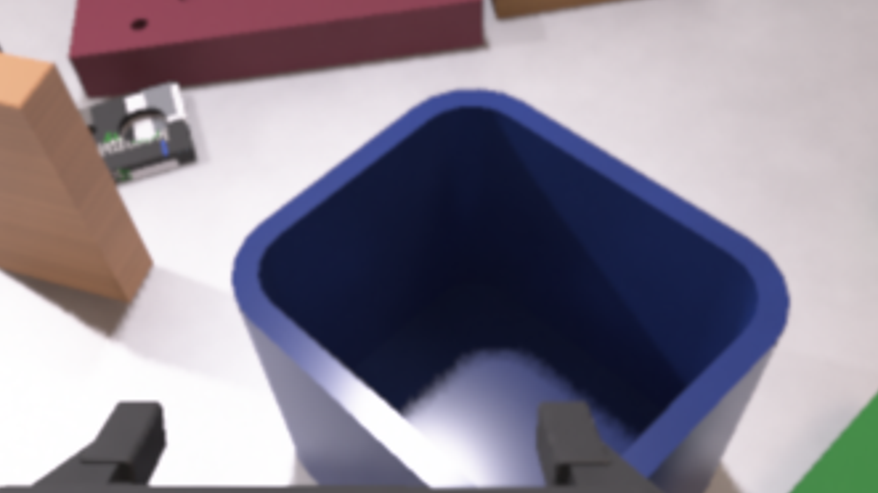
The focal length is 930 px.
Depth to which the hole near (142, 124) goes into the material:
8 millimeters
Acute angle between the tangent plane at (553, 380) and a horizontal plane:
0 degrees
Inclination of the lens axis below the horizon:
52 degrees
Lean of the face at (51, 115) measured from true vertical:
0 degrees
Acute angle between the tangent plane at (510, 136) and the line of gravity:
1 degree
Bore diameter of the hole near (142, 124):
25 millimeters
